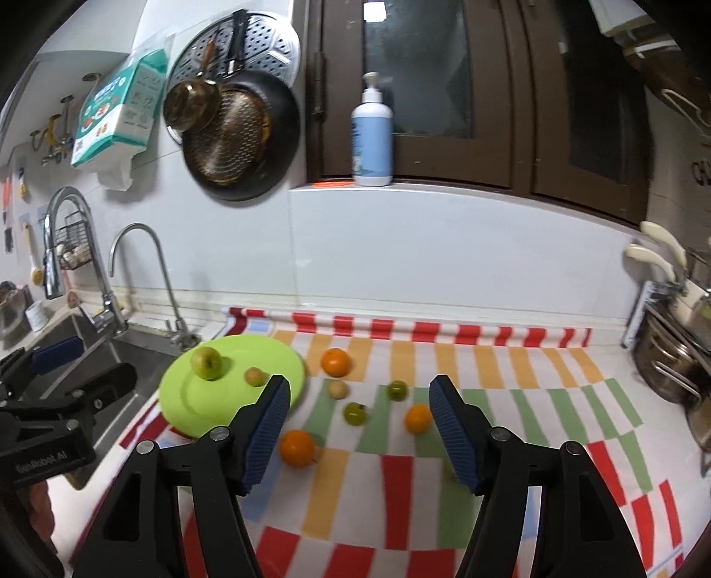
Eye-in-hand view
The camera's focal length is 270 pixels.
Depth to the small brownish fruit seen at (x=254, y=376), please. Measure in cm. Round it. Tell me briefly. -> Maybe 34 centimetres.
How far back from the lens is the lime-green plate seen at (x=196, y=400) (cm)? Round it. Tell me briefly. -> Somewhere near 31 centimetres.
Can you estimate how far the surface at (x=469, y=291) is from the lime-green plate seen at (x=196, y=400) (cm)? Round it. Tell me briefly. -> Just about 45 centimetres.
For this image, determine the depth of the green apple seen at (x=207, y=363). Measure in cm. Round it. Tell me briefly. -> Close to 34 centimetres.
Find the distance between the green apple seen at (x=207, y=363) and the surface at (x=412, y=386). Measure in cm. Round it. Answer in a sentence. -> That's roughly 29 centimetres.
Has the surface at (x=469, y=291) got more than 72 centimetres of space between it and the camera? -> No.
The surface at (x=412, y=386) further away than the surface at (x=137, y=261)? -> No.
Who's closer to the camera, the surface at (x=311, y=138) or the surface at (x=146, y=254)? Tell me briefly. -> Closer: the surface at (x=311, y=138)
